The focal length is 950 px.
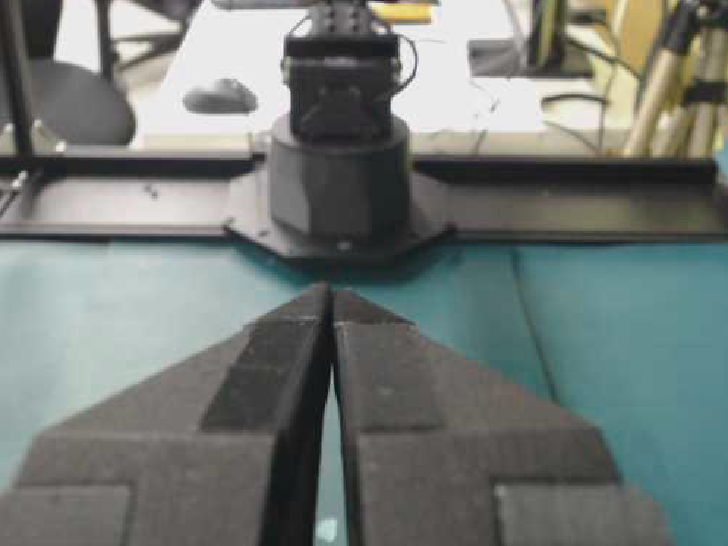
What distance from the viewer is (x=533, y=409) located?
95 millimetres

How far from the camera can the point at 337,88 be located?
2.187 ft

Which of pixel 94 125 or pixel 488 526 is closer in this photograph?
pixel 488 526

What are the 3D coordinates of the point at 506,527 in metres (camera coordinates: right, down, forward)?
(0.012, 0.021, 0.078)

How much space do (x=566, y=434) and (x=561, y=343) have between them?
0.602 m

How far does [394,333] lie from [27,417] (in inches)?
20.59

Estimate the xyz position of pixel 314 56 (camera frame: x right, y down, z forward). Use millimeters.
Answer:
(-34, -150, 659)

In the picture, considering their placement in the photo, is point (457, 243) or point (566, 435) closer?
point (566, 435)

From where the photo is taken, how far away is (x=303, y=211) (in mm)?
738

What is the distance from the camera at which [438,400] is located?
98 millimetres

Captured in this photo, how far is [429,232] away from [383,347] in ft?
2.167

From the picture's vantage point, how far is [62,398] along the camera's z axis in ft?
2.003

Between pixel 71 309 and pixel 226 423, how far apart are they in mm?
646

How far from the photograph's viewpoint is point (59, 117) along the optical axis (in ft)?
5.259

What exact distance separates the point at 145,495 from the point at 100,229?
29.70 inches

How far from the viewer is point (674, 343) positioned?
684 mm

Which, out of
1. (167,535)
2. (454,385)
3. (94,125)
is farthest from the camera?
(94,125)

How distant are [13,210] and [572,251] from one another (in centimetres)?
48.6

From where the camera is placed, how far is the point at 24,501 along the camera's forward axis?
0.259ft

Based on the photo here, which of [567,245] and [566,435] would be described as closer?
[566,435]

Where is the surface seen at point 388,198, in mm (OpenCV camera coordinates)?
(19, -58, 743)

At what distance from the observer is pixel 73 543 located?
0.077 m

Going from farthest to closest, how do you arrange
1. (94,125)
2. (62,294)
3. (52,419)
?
(94,125) → (62,294) → (52,419)
